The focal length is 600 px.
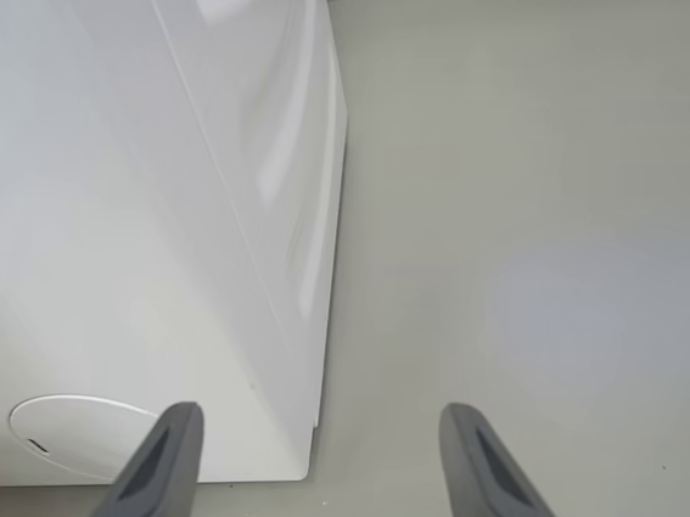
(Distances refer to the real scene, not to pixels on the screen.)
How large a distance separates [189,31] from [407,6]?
0.584m

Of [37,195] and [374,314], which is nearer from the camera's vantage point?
[37,195]

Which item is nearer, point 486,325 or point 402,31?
point 486,325

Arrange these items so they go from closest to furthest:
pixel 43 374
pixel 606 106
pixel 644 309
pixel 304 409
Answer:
pixel 43 374
pixel 304 409
pixel 644 309
pixel 606 106

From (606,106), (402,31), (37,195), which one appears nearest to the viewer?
(37,195)

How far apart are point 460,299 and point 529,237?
7.7cm

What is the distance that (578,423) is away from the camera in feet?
1.153

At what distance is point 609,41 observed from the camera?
0.617 m

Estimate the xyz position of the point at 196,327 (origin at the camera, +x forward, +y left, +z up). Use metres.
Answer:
(0.225, 0.057, -0.027)

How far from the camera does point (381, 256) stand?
0.480 metres

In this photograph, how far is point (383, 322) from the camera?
1.420 ft

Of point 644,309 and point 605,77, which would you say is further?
point 605,77

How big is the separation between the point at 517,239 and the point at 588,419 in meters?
0.157

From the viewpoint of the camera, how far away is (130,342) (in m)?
0.234

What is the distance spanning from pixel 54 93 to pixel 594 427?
1.062ft

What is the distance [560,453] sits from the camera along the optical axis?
0.340m

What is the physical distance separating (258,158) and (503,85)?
0.382 metres

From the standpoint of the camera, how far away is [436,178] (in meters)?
0.534

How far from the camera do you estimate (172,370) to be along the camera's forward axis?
0.248 m

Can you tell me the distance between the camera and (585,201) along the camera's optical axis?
0.480 m

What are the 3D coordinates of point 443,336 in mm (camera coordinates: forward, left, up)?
(415, -67, -54)

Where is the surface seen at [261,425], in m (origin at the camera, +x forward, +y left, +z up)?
(0.281, 0.040, -0.080)

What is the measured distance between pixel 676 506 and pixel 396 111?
1.387 ft
